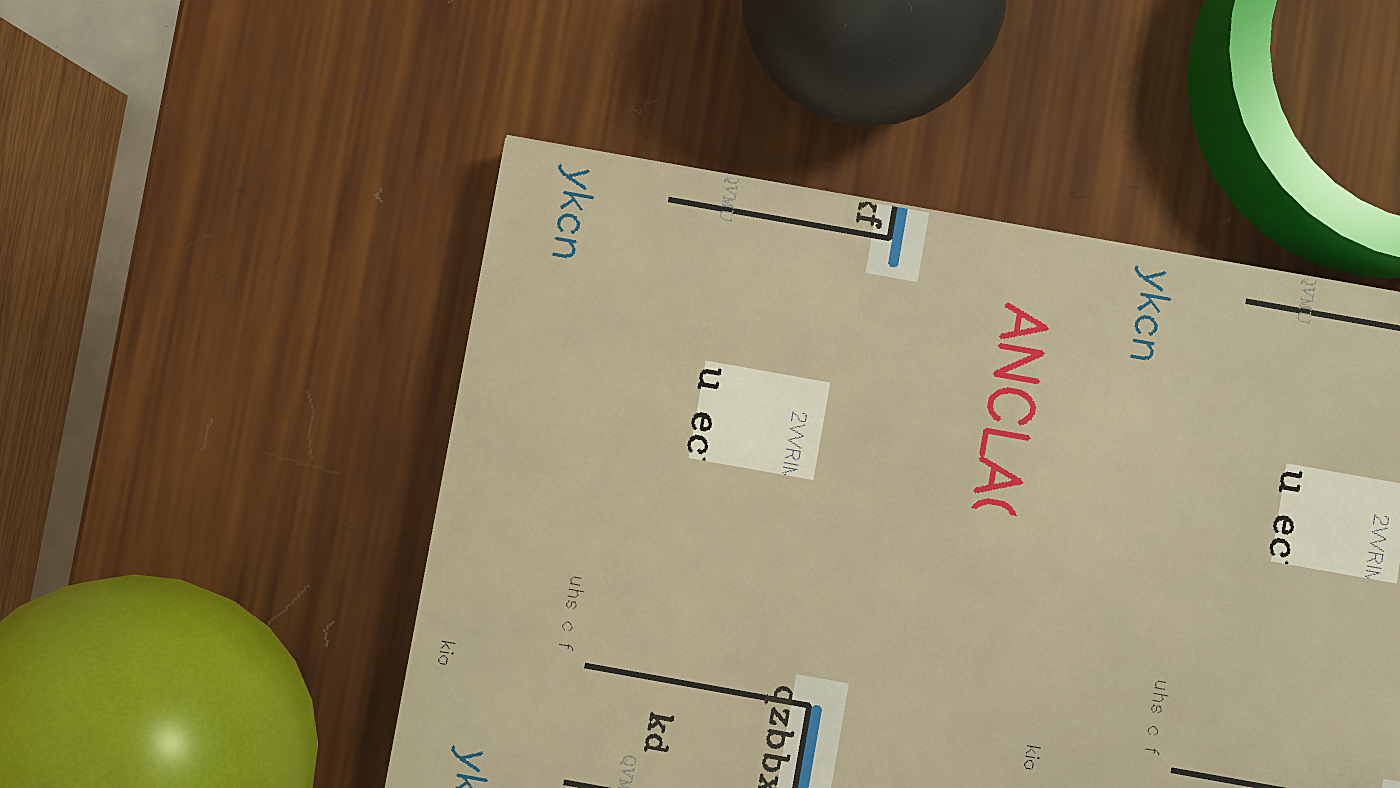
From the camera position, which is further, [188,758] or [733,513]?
[733,513]

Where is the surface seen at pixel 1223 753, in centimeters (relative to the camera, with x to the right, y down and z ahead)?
(11.5, 7.9, 27.8)

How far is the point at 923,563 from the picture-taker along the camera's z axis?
11.00 inches

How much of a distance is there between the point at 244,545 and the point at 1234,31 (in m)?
0.251

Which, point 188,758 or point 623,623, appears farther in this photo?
point 623,623

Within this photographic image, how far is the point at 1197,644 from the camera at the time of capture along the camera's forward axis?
0.279 meters

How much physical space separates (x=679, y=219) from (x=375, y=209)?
2.91 inches

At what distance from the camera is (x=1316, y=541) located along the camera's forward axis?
280 mm

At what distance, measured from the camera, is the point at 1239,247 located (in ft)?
0.980

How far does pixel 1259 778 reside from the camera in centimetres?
27.8

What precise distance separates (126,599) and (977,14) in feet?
0.668

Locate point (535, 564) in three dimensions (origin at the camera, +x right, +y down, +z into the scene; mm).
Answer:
(-36, 38, 279)

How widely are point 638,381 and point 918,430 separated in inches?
2.48

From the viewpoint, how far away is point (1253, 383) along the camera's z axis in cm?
28.1

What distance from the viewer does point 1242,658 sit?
27.9cm

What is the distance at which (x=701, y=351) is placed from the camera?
0.923 feet

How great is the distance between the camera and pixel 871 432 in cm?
28.1

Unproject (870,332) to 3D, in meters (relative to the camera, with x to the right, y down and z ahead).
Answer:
(0.038, -0.014, 0.282)

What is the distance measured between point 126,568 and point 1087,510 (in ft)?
0.723

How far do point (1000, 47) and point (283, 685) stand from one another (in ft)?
0.704
